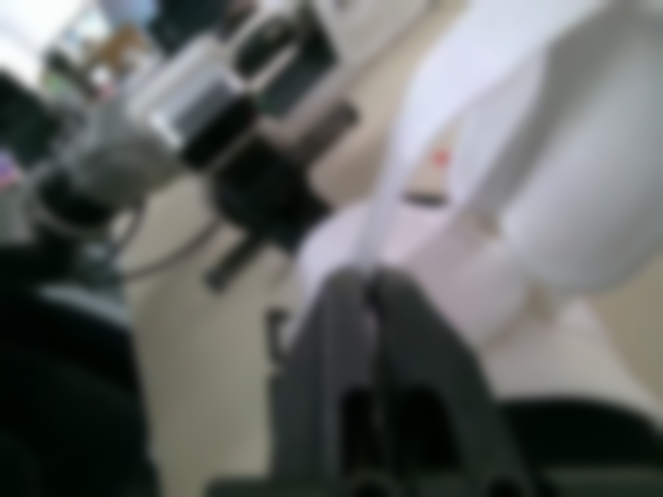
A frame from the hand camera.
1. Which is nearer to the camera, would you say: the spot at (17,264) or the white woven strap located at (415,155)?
white woven strap located at (415,155)
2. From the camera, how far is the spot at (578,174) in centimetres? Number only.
9.0
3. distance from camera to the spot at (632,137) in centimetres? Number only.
8.3
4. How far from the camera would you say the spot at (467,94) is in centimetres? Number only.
7.1
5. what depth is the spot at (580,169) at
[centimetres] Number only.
8.9
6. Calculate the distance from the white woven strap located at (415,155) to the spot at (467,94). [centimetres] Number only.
1.4
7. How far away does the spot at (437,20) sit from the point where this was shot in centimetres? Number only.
37.5
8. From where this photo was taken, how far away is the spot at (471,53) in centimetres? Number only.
7.1
